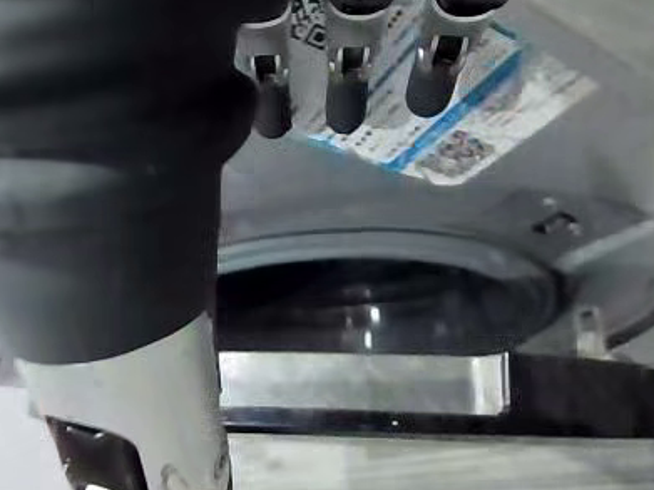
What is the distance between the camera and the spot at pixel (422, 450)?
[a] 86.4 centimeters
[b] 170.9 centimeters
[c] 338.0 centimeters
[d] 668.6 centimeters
[a]
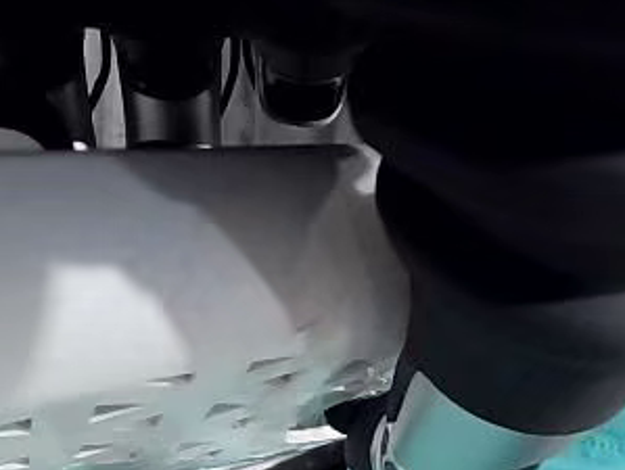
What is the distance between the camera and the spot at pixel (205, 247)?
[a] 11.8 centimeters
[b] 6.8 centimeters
[b]
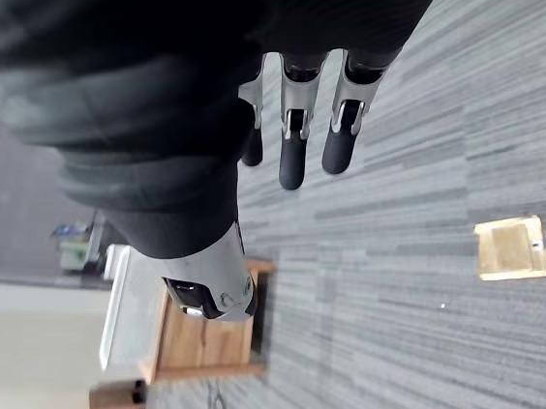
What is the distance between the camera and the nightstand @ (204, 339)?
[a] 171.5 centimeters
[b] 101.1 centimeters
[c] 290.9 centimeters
[b]
